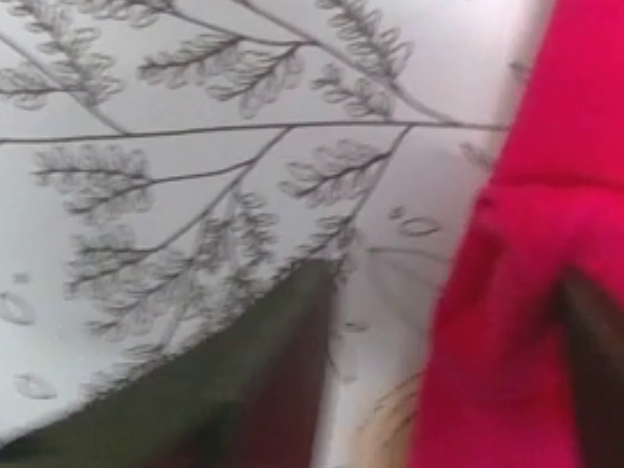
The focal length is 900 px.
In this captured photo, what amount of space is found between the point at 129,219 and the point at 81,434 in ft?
0.258

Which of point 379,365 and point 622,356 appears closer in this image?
point 622,356

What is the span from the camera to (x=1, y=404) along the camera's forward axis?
0.565ft

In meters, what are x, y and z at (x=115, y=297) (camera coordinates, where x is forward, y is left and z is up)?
(0.164, 0.033, -0.011)

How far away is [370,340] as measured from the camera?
0.164 metres

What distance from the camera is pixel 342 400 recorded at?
0.550ft

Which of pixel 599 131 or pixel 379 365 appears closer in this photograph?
pixel 599 131

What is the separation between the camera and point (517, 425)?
15.8cm

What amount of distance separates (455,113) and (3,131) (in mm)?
75

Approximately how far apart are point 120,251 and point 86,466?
9.1 cm

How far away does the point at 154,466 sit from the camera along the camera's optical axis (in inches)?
2.84

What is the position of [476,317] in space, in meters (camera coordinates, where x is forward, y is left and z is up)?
(0.154, -0.028, -0.014)

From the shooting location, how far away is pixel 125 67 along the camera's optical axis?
0.151 metres

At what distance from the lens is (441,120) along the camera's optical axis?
150 mm

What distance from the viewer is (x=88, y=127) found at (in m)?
0.155

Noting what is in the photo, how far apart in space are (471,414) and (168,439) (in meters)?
0.088

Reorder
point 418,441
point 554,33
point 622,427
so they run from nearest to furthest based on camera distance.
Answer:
point 622,427, point 554,33, point 418,441

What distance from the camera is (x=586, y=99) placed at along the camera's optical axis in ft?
0.461

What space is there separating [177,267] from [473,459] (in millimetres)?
62

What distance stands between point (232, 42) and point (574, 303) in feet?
0.226

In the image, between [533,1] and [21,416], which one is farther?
[21,416]

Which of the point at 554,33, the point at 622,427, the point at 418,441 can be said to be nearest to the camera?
the point at 622,427

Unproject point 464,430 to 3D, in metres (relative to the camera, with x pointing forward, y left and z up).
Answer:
(0.159, -0.027, -0.035)
